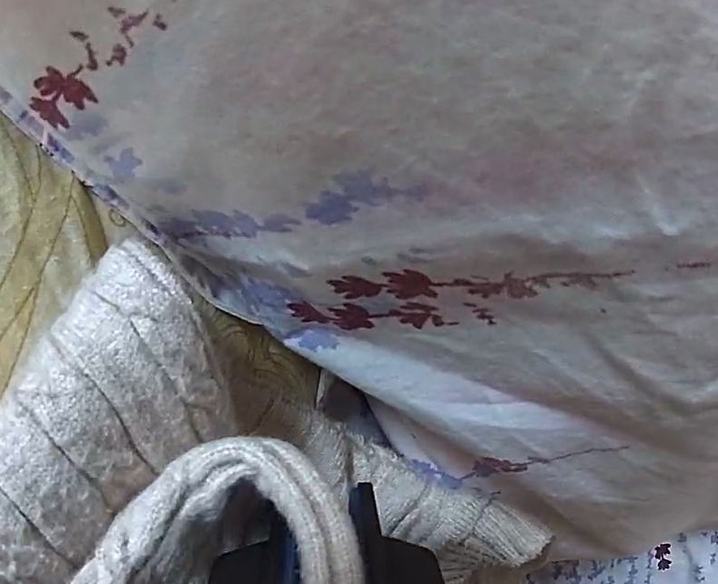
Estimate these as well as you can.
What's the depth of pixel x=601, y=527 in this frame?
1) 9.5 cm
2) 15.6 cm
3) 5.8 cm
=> 2
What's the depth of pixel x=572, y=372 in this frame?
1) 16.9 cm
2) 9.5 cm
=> 2
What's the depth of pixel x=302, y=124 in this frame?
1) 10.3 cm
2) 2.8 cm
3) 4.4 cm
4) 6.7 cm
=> 4
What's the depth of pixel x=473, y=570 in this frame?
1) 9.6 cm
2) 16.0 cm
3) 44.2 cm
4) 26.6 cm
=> 2
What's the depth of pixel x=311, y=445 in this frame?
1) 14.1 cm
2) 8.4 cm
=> 1
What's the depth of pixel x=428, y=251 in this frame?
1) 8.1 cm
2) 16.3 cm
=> 1
